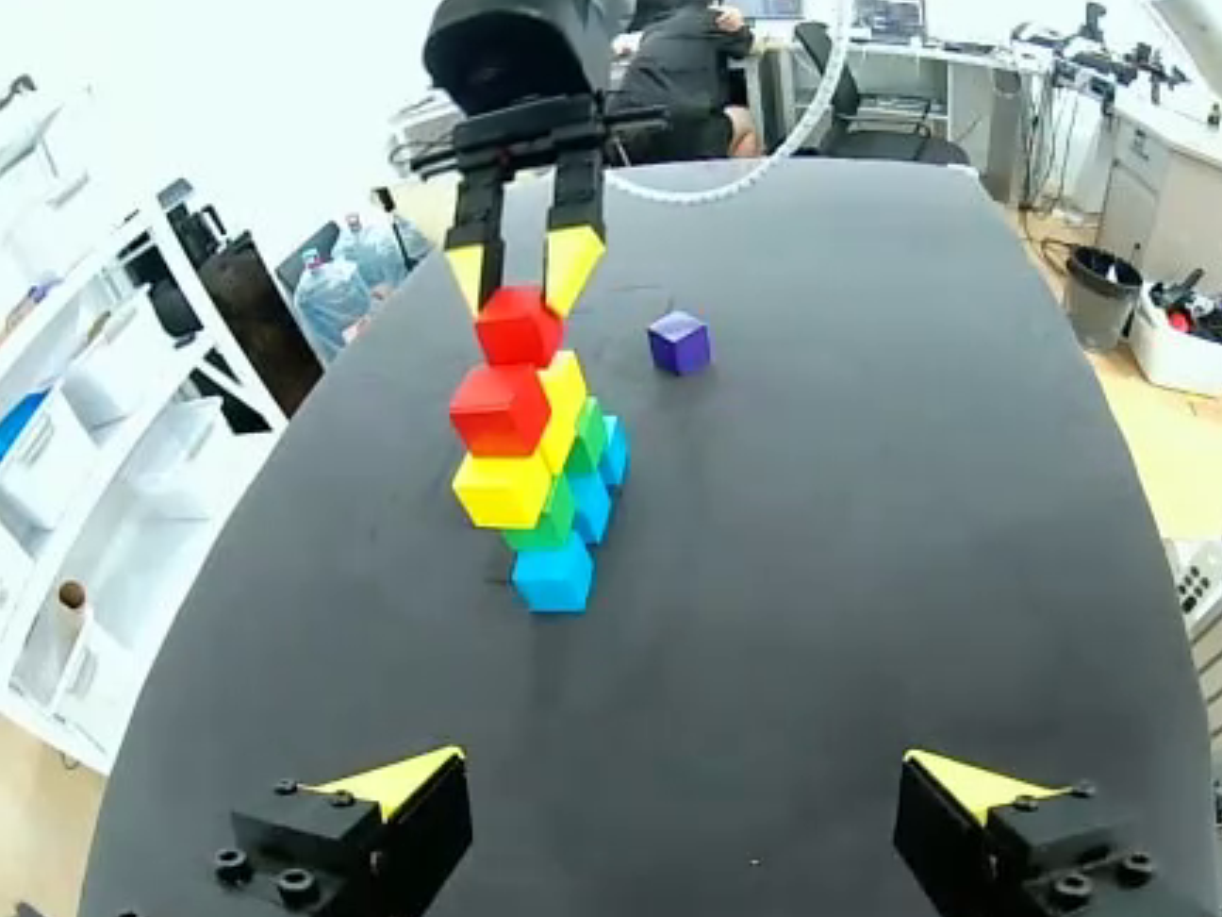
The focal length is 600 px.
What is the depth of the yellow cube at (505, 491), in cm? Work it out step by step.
True span ≈ 4.0 cm
Endpoints: (460, 495), (550, 488)
Apparent span = √((550 - 460)² + (495 - 488)²) = 90 px
Depth = focal length × true span / apparent span = 600 × 4.0 / 90 = 26.7 cm
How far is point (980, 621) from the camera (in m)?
0.27
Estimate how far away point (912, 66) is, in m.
1.74
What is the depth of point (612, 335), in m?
0.45
